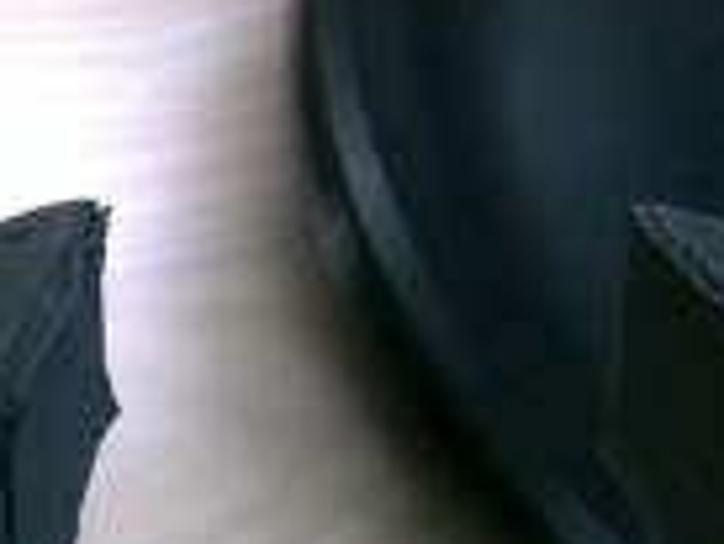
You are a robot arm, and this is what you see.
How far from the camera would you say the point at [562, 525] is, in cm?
Around 13.5cm.
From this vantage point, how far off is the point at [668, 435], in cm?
Around 9.6cm.
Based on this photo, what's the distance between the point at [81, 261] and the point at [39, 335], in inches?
Around 0.6in.
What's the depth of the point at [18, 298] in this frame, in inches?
Around 3.4in.
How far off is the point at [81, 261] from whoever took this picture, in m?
Around 0.095m.
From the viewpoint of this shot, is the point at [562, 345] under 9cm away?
No.
